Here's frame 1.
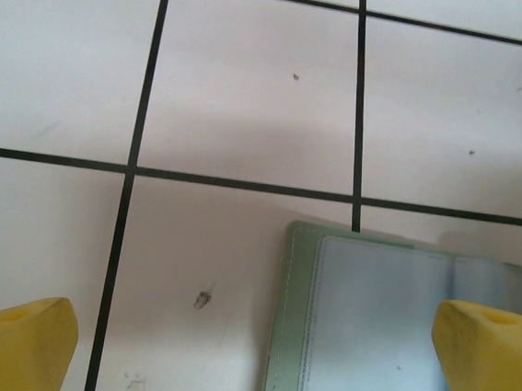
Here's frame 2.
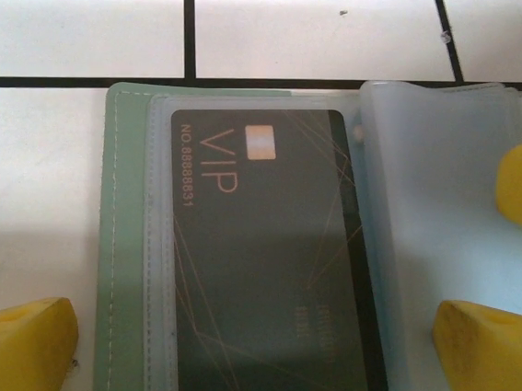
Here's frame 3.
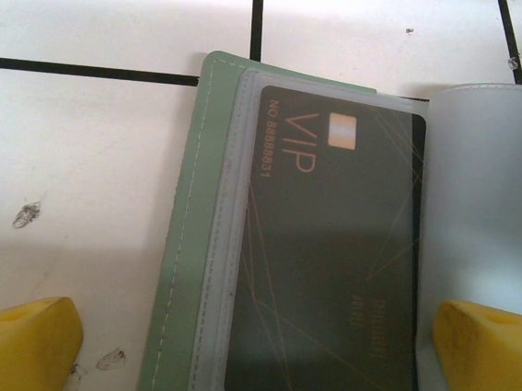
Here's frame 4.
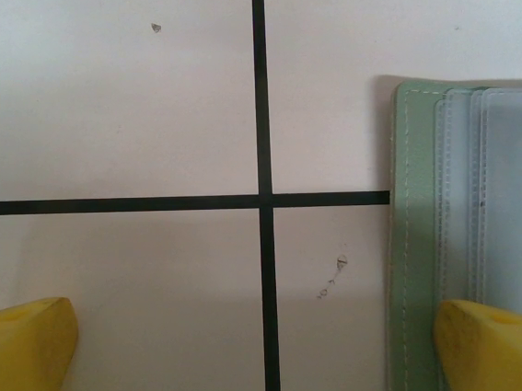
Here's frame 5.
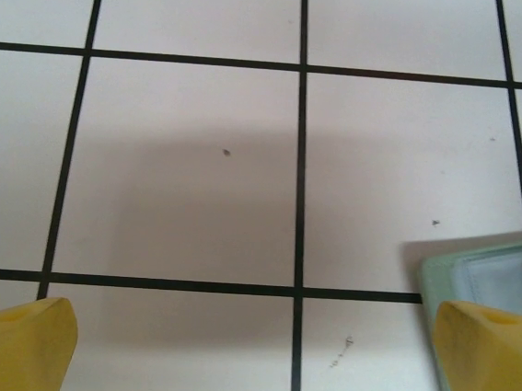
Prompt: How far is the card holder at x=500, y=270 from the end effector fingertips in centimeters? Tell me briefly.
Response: About 11.7 cm straight-line.

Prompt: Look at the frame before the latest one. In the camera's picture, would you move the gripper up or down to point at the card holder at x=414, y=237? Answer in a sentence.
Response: Move the hand up.

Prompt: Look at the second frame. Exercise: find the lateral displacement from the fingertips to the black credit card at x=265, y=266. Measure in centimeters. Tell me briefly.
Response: About 0.3 cm to the right.

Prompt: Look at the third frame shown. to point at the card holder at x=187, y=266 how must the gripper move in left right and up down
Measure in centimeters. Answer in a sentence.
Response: Go 1.8 cm to the left and 1.1 cm up.

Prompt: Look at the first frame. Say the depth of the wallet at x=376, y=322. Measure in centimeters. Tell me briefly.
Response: 15.2 cm or so.

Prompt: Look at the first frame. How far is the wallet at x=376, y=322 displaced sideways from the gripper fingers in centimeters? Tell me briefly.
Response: 5.1 cm to the right, roughly.

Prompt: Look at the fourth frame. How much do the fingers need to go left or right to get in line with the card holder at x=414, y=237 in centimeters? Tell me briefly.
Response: Roughly 4.4 cm to the right.

